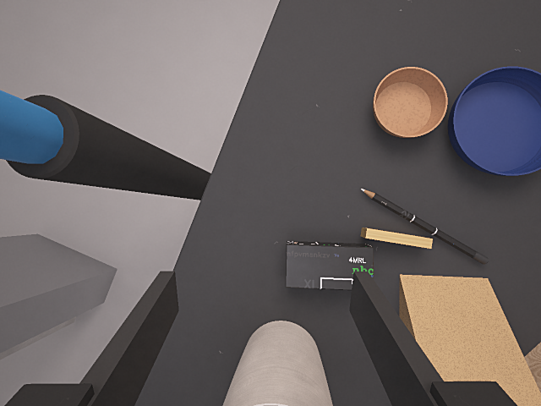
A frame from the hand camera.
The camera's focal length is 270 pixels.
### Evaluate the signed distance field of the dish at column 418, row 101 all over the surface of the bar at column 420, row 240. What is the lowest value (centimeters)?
9.0 centimetres

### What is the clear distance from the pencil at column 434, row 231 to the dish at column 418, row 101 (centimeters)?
5.7 centimetres

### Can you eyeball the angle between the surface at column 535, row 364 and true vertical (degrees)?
0 deg

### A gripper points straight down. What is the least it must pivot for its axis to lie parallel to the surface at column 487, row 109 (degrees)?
90 deg

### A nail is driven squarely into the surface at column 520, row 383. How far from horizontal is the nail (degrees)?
53 deg

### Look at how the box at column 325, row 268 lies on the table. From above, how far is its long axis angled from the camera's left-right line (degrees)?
2 deg

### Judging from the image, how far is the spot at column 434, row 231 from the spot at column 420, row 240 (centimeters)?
2.3 centimetres

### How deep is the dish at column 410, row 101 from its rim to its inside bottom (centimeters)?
1.7 centimetres

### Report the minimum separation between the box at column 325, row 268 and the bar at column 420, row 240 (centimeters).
0.7 centimetres

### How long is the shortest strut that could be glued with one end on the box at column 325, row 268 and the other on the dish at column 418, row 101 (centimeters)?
10.7 centimetres

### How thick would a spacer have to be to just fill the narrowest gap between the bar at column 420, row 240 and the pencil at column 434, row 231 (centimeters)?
0.6 centimetres

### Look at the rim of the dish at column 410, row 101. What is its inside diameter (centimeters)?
6.4 centimetres

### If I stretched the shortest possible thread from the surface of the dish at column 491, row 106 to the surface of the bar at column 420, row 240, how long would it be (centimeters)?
7.8 centimetres

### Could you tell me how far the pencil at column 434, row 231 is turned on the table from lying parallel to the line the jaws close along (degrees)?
31 deg

